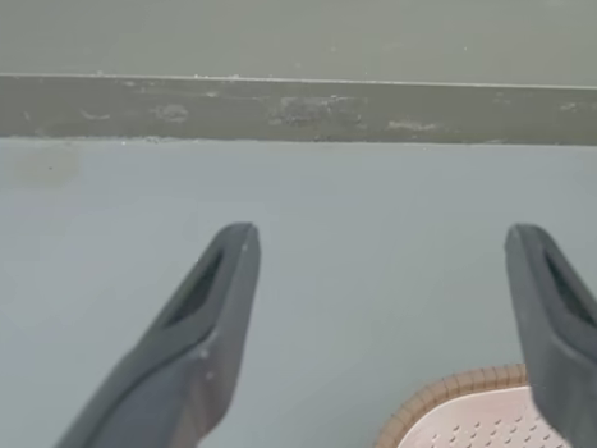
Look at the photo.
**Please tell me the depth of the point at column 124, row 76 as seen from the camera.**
I'd estimate 554 mm.

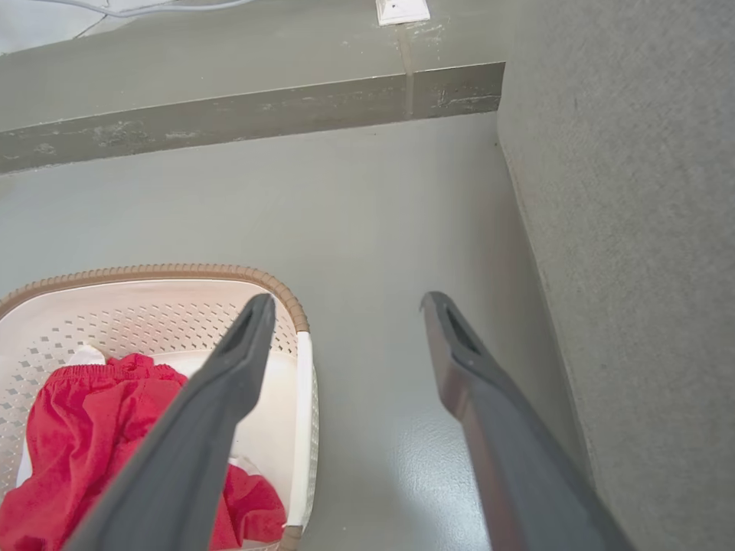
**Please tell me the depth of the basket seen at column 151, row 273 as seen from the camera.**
I'd estimate 283 mm.

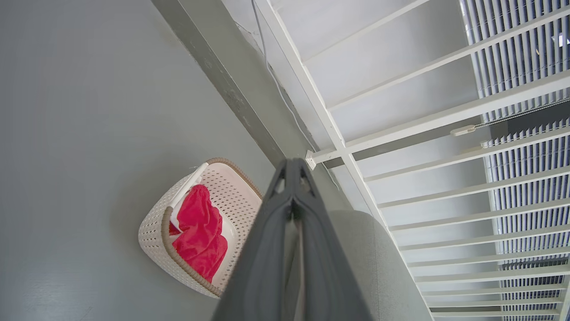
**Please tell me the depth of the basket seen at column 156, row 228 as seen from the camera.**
I'd estimate 345 mm.

